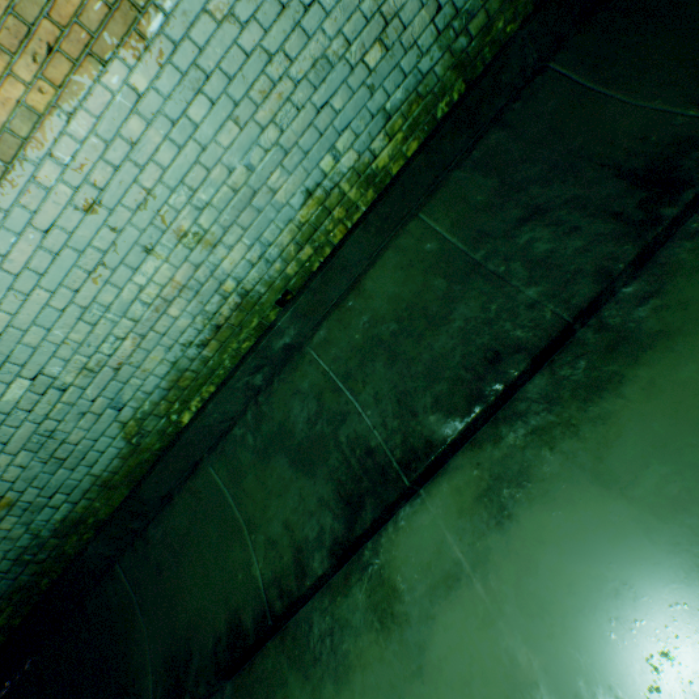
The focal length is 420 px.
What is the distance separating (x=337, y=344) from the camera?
3060mm

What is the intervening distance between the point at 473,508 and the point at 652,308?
52.8 inches

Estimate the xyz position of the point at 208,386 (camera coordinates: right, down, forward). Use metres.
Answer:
(-1.08, 0.29, 3.32)

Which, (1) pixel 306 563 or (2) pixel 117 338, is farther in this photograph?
(2) pixel 117 338

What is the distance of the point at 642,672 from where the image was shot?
142 centimetres

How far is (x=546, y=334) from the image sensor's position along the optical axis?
2.17m

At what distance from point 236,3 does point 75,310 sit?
1978 millimetres

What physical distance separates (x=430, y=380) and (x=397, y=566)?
107cm

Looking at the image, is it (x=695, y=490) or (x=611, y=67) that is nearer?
(x=695, y=490)

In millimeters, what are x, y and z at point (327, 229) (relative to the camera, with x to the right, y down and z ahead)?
(-146, -848, 2989)

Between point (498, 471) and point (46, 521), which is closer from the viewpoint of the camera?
point (498, 471)

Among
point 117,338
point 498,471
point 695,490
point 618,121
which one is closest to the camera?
point 695,490

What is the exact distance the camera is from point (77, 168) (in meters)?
2.35

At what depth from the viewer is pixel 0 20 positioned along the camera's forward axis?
77.8 inches

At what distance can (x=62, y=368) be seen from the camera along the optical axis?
2.88 m

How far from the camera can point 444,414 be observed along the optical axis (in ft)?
7.85

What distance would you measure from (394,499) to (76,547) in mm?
2996

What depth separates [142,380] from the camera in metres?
3.11

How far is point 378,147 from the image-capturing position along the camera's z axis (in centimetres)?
281

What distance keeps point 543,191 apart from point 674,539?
200 centimetres

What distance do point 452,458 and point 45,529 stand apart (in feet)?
10.9

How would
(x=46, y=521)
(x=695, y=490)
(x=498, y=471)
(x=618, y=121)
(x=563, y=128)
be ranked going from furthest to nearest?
(x=46, y=521) → (x=563, y=128) → (x=618, y=121) → (x=498, y=471) → (x=695, y=490)

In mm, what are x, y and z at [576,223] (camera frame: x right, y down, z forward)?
(1309, -726, 2337)
